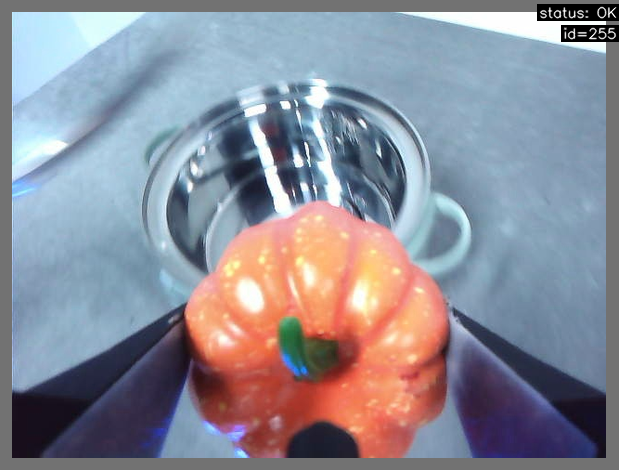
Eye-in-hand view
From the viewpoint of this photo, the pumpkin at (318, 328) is 9.6 cm away.
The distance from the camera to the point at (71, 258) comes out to 50.2 cm.
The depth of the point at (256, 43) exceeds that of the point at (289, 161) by 27.2 cm.
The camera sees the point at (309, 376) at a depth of 9.4 cm.
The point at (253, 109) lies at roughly 42.3 cm from the camera.
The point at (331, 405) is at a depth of 9.9 cm.
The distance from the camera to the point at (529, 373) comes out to 7.8 cm.
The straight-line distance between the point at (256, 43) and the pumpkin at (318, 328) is 73.6 cm.
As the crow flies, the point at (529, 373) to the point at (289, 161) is 40.3 cm.
